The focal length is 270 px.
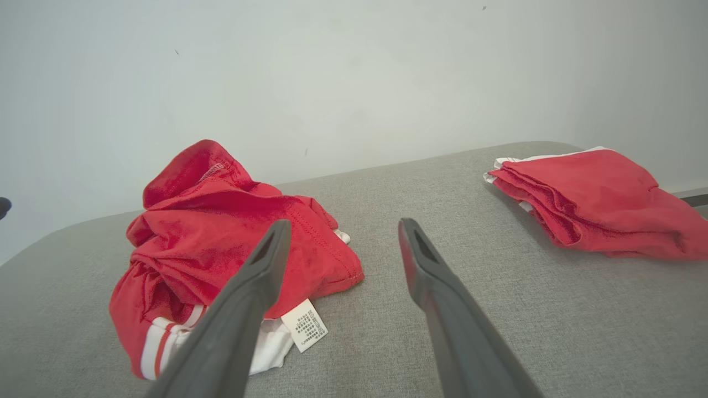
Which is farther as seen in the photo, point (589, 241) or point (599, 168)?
point (599, 168)

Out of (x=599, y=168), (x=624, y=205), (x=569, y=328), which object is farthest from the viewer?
(x=599, y=168)

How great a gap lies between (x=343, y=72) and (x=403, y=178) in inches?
10.53

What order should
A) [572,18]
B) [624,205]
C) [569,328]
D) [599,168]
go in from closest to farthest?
[569,328] → [624,205] → [599,168] → [572,18]

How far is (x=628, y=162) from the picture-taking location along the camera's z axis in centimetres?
28.0

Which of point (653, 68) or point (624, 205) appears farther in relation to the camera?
point (653, 68)

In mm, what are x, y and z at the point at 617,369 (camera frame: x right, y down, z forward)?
(168, 97, 163)

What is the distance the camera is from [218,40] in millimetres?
484

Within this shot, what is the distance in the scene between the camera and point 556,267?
0.23m

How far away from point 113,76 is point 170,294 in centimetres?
58.6

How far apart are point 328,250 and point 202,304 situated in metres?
0.10

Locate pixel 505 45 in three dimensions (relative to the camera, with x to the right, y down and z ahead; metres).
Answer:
(0.273, -0.317, 0.484)

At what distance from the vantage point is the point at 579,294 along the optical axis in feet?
0.67

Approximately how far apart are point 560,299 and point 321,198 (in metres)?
0.29

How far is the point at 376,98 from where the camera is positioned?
1.772 feet

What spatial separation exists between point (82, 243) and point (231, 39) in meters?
0.43

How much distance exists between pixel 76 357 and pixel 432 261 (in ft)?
1.13

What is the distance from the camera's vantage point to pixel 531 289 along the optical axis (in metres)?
0.21

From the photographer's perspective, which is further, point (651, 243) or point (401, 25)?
point (401, 25)

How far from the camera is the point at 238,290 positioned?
0.08 meters

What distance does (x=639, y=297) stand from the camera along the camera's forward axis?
0.639 feet

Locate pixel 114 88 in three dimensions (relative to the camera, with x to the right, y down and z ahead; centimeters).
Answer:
(-49.5, -26.6, 52.7)

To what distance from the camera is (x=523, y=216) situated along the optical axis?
0.923 feet
